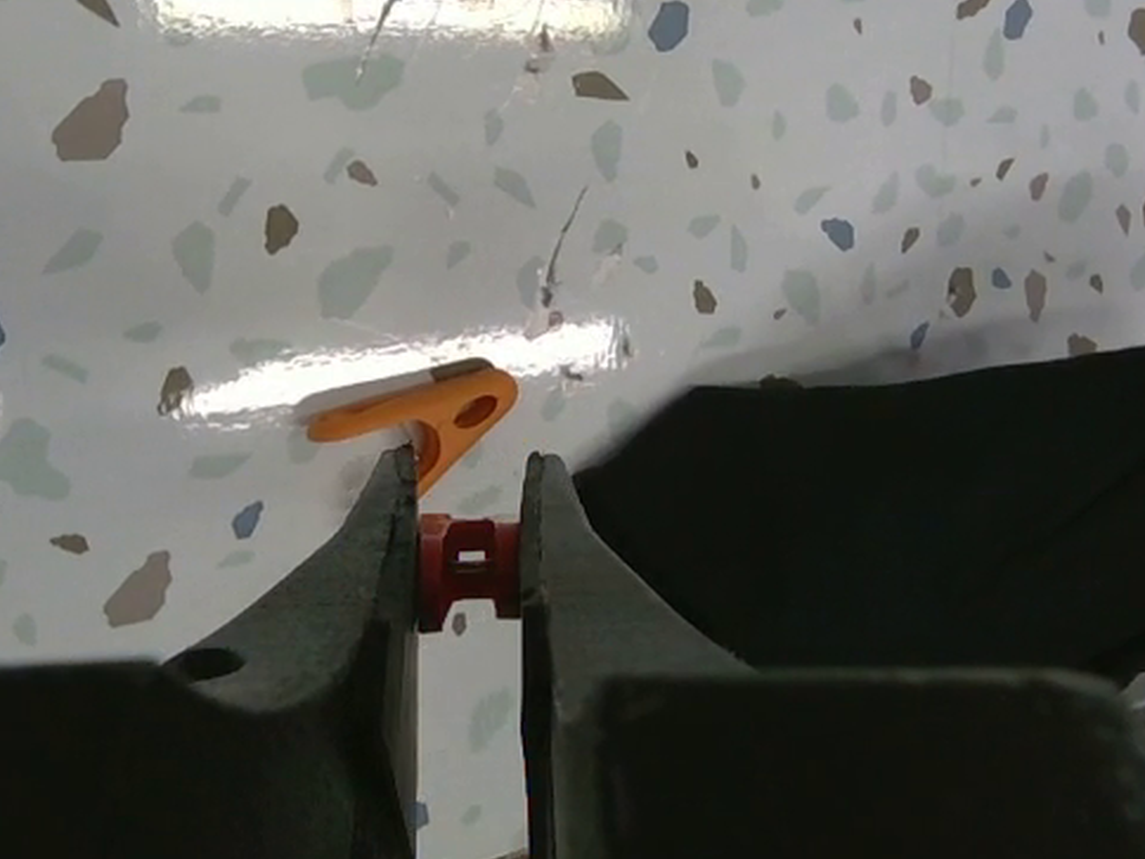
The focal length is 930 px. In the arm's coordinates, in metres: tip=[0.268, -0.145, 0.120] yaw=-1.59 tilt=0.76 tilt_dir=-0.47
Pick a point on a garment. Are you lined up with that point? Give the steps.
Garment: at (1061, 512)
Spot straight below the gripper: (343, 335)
Offset right in the image ~ 0.178 m
Offset up in the image ~ -0.047 m
Image right, in the arm's axes = (cos(yaw), sin(yaw)) = (cos(-1.59), sin(-1.59)) = (-0.019, -1.000)
Image up, in the arm's axes = (-sin(yaw), cos(yaw)) = (1.000, -0.019)
Move = offset right * image right + offset up * image up = 0.178 * (-0.019, -1.000) + (-0.047) * (1.000, -0.019) = (-0.050, -0.177) m
Goal = tip + move = (0.268, -0.145) + (-0.050, -0.177) = (0.218, -0.322) m
Distance to move = sqrt((-0.050)**2 + (-0.177)**2) = 0.184 m
Lined up (within 0.02 m)? 0.184 >= 0.02, so no
